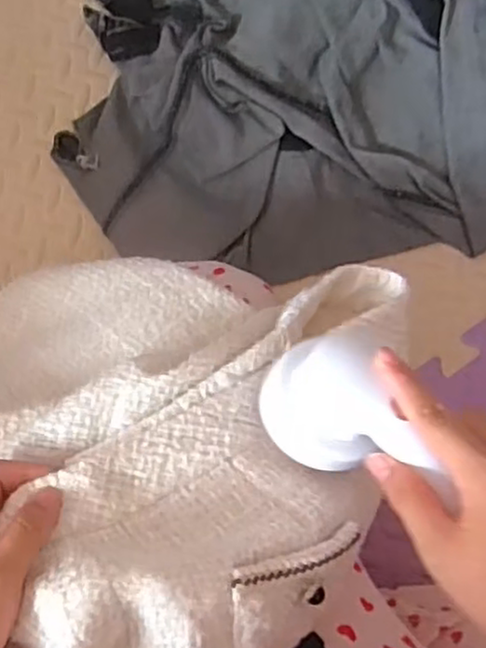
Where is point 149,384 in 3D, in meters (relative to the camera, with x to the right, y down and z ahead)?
(-0.056, 0.036, 0.403)

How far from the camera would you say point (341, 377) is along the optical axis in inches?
15.34

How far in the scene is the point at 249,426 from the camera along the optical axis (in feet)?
1.382

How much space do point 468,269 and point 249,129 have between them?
0.240 metres

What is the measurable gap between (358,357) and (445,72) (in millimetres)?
383

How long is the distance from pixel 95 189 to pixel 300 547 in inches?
15.55

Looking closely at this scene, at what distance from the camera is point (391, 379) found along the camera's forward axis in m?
0.371

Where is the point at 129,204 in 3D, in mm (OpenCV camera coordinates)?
(-106, -109, 641)

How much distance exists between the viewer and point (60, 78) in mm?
681

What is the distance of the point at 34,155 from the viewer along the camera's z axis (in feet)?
2.157

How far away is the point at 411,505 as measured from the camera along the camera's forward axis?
35.2 centimetres

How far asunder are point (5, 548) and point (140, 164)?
15.89 inches

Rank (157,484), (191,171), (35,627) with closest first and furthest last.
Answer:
(35,627)
(157,484)
(191,171)

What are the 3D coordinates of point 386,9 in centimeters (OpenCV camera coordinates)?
(12.1, -27.2, 64.5)

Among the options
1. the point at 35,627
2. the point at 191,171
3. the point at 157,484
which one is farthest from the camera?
the point at 191,171

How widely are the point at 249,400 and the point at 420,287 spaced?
0.302 meters

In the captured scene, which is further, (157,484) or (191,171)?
(191,171)

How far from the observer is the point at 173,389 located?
409 mm

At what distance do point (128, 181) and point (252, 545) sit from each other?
0.385m

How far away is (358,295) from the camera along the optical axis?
19.67 inches

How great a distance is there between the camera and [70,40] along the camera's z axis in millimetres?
694

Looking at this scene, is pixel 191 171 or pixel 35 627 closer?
pixel 35 627
